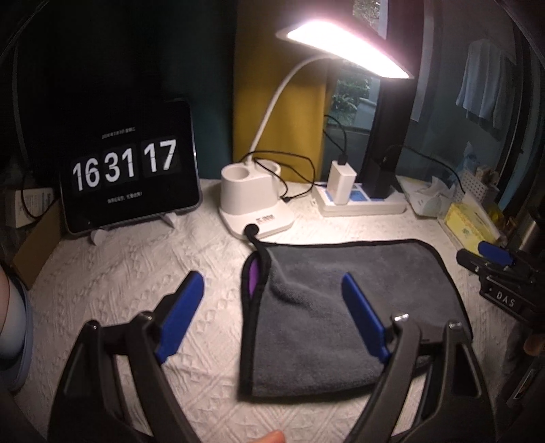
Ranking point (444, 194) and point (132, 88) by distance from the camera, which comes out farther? point (444, 194)
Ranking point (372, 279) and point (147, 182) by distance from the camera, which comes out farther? point (147, 182)
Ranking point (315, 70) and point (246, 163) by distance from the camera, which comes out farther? point (246, 163)
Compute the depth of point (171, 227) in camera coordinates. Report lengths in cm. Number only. 29.2
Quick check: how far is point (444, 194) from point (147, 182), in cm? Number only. 58.4
